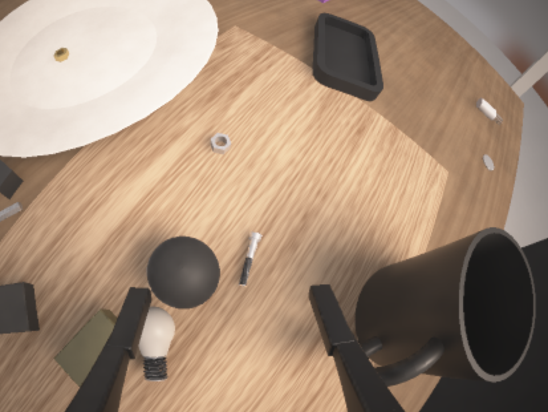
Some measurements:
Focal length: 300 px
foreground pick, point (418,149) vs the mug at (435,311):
The mug at (435,311).
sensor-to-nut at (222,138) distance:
20.6cm.
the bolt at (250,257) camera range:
17.8cm.
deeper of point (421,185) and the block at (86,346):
Point (421,185).
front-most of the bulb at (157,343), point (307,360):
The bulb at (157,343).
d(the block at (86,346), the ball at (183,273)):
7.1cm.
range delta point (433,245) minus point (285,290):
4.2cm.
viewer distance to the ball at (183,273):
13.4cm.
